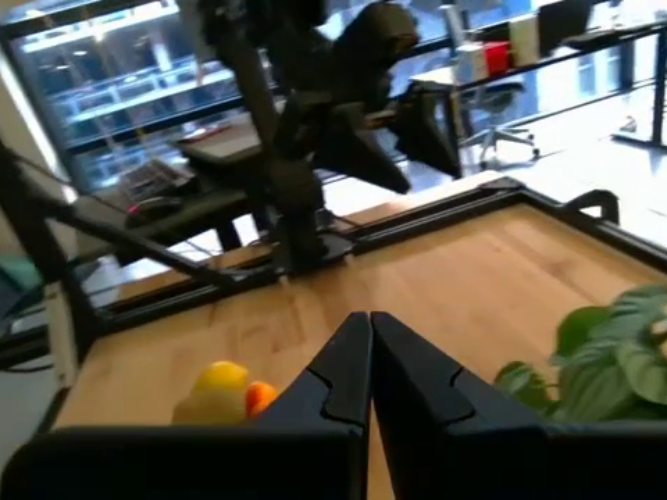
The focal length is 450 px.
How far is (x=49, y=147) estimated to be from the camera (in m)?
3.203

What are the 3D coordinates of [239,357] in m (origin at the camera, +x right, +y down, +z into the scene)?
(-0.117, 0.134, 0.560)

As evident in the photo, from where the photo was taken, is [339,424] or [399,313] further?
[399,313]

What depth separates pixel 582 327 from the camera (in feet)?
1.000

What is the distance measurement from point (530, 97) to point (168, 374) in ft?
12.476

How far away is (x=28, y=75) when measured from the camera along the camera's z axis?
3121 millimetres

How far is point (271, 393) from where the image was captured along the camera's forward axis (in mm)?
456

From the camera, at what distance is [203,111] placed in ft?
11.127

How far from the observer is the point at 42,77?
3.141 metres

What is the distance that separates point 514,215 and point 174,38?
318.5 centimetres

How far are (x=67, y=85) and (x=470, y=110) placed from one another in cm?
290.9

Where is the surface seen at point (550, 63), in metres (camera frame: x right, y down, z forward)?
(1.075, -0.924, 2.209)

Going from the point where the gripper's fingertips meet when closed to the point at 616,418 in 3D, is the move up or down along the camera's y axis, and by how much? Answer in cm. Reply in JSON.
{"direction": "down", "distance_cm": 6.9}

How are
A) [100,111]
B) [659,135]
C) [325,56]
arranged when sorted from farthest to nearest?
[100,111]
[659,135]
[325,56]

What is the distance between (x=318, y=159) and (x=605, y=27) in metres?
2.803

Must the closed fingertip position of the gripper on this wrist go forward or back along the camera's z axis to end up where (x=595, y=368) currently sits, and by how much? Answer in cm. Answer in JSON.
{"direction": "forward", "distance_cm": 14.7}

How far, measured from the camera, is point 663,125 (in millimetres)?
2870

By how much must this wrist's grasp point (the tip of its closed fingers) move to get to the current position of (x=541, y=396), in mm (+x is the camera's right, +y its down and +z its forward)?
(129, 80, 191)

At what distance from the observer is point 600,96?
145.90 inches

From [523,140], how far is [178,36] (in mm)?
2614

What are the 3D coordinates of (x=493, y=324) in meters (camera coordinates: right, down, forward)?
(0.178, 0.083, 0.499)

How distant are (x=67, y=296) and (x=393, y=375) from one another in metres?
0.699

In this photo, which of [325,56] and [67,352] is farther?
[67,352]

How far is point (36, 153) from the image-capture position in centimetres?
307.8

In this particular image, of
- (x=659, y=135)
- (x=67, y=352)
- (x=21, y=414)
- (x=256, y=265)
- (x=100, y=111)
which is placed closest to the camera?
(x=67, y=352)

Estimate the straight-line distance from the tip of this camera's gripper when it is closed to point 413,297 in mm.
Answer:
483

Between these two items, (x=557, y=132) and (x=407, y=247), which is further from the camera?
(x=557, y=132)
